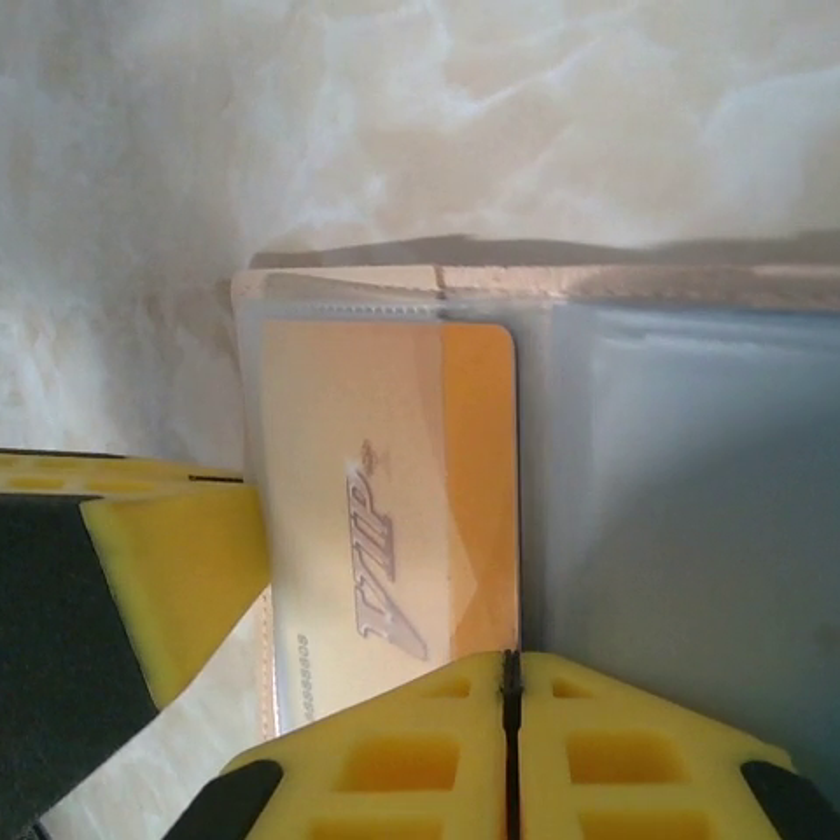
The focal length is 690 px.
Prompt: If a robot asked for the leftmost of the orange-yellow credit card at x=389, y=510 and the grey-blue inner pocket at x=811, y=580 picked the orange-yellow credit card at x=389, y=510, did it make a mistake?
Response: no

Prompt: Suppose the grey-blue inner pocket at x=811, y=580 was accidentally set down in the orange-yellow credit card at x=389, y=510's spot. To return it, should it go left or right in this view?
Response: right

